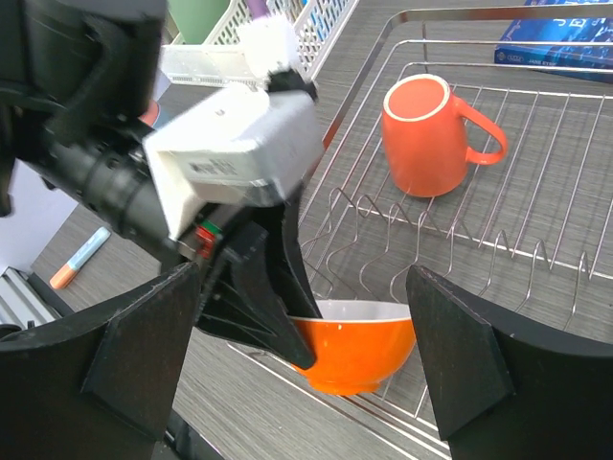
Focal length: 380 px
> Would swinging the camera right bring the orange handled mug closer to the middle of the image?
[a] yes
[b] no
a
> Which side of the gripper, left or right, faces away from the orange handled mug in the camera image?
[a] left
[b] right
a
